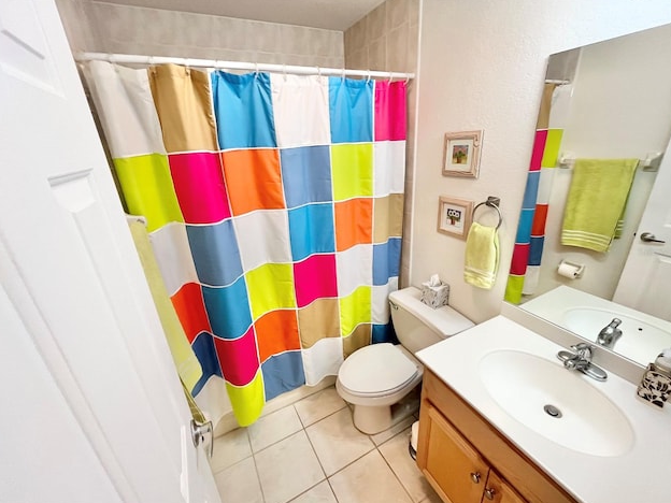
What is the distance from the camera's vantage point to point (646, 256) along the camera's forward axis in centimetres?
85

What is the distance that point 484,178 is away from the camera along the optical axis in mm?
1231

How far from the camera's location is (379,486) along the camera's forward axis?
1371 millimetres

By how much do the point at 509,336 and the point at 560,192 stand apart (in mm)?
577

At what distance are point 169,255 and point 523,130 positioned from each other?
1.49 meters

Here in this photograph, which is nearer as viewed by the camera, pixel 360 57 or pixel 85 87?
pixel 85 87

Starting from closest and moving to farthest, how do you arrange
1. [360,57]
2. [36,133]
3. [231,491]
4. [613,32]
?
[36,133] → [613,32] → [231,491] → [360,57]

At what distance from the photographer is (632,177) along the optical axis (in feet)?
2.77

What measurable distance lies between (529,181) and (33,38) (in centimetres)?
133

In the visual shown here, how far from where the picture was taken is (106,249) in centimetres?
45

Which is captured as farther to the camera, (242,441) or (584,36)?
(242,441)

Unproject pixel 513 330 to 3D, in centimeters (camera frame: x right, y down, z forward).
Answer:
(73, 33, 117)

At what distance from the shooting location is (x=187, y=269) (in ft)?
4.15

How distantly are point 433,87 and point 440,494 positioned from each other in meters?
1.79

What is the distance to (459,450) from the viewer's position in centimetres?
100

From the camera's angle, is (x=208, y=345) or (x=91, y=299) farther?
(x=208, y=345)

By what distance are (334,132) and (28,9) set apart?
114cm

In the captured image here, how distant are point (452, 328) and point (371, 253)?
1.94 feet

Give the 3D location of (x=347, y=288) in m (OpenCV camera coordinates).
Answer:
(0.07, 0.22, 1.67)

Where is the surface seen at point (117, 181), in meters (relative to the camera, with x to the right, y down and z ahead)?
(-0.81, -0.26, 1.05)

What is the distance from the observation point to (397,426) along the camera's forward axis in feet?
5.40

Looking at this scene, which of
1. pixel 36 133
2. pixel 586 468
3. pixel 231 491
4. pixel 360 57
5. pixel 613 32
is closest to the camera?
pixel 36 133

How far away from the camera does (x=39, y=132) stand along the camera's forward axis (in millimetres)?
312
